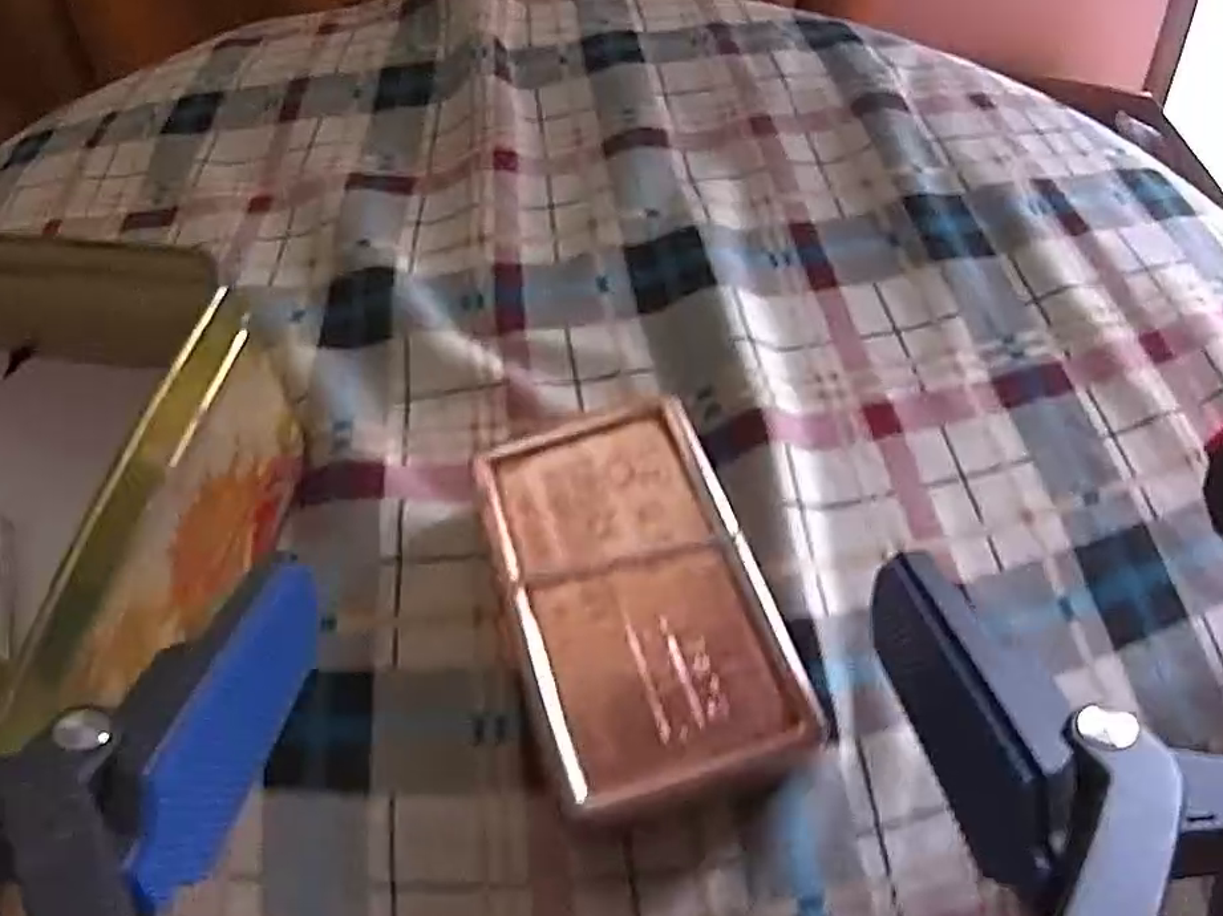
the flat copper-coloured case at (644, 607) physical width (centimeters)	4.2
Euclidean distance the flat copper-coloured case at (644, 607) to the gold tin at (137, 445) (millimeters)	85
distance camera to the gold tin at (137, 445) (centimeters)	11.0
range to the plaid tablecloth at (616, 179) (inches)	8.9
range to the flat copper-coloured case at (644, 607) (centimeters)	12.8
